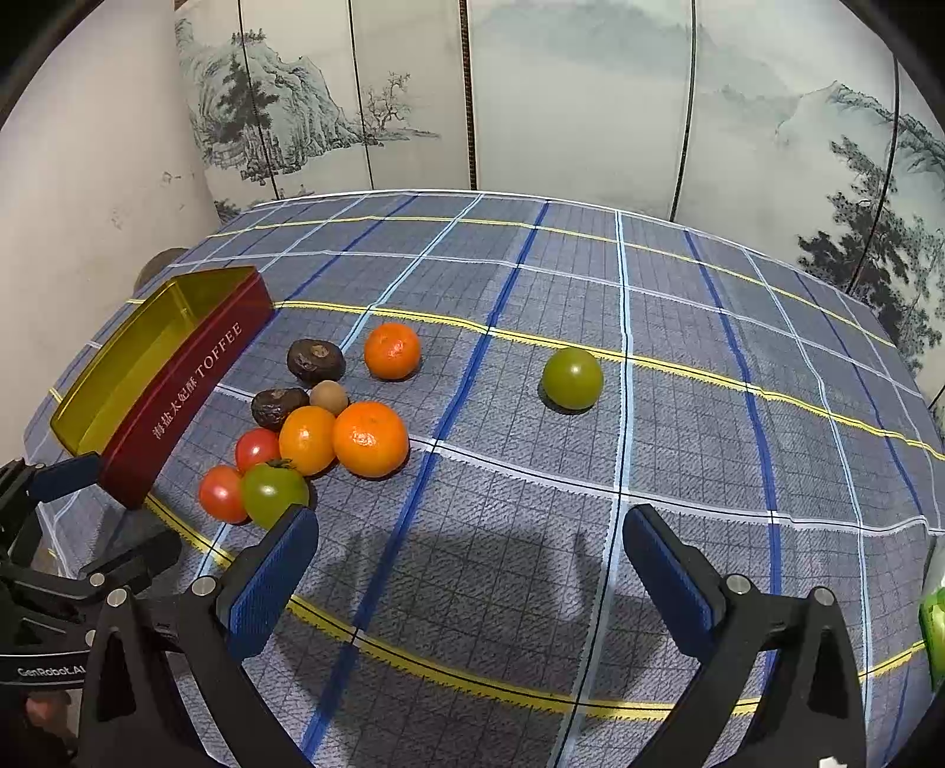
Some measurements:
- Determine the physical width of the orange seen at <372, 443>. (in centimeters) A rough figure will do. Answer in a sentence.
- The real width of the orange seen at <372, 443> is roughly 4 centimeters.
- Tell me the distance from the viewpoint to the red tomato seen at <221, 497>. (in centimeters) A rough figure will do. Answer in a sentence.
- The camera depth at the red tomato seen at <221, 497> is 16 centimeters.
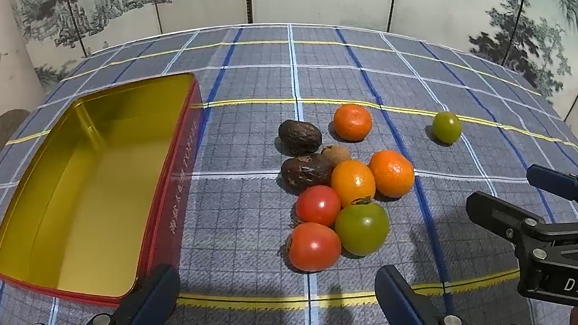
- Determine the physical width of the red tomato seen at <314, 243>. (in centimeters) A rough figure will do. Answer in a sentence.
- The real width of the red tomato seen at <314, 243> is roughly 3 centimeters.
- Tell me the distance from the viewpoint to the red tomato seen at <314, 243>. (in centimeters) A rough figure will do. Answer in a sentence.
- The camera depth at the red tomato seen at <314, 243> is 15 centimeters.
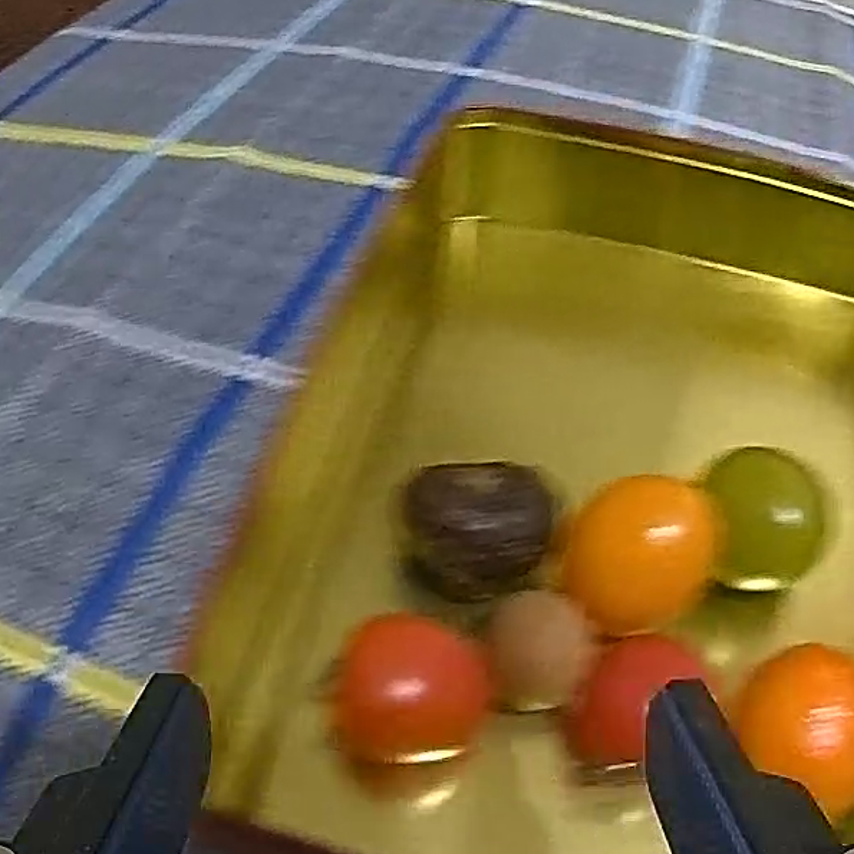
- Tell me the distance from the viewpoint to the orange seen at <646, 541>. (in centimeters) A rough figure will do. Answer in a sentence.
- The camera depth at the orange seen at <646, 541> is 19 centimeters.
